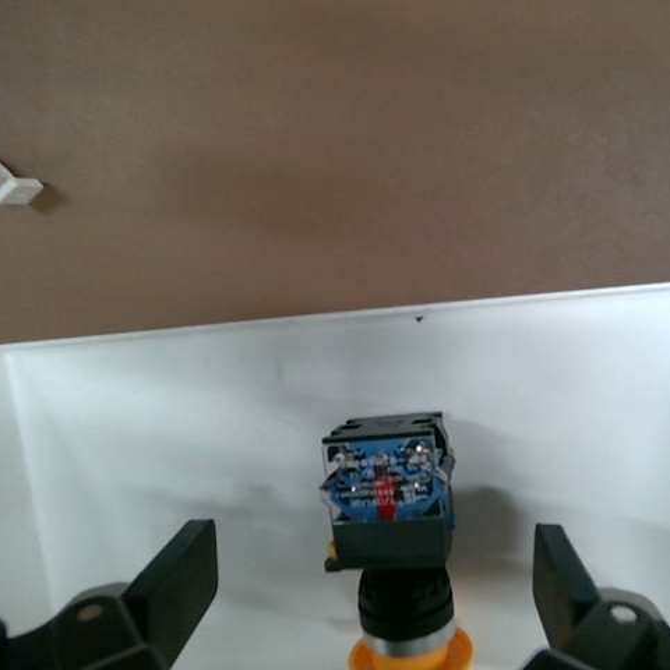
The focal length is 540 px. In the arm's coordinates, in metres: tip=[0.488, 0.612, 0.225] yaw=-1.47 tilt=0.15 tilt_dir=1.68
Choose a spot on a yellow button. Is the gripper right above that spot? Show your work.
Yellow button: at (387, 524)
Spot straight below the gripper: (379, 533)
Gap right in the picture ≈ 0.005 m
Gap up in the picture ≈ 0.009 m
Picture right, in the arm's axes = (cos(yaw), sin(yaw)) = (cos(-1.47), sin(-1.47)) = (0.101, -0.995)
Picture up, in the arm's axes = (-sin(yaw), cos(yaw)) = (0.995, 0.101)
Move = gap right * picture right + gap up * picture up = 0.005 * (0.101, -0.995) + 0.009 * (0.995, 0.101) = (0.009, -0.004) m
New position = tip + move = (0.488, 0.612) + (0.009, -0.004) = (0.497, 0.608) m
Distance to move = sqrt(0.009^2 + (-0.004)^2) = 0.010 m
Lined up (within 0.02 m)? 0.010 < 0.02, so yes
